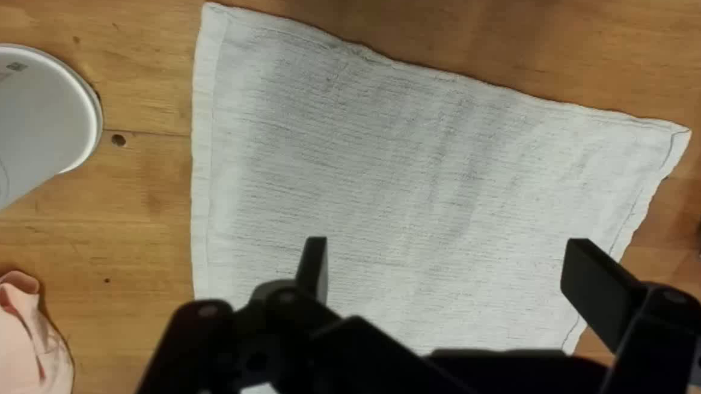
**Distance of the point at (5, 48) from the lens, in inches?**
11.1 inches, roughly.

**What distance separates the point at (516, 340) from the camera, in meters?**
It's 0.468 meters away.

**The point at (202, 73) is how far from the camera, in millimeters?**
It's about 304 millimeters away.

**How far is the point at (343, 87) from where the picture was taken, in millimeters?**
Somewhere near 316 millimeters.

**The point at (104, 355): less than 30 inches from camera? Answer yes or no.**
yes

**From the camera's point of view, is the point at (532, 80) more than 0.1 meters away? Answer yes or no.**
yes

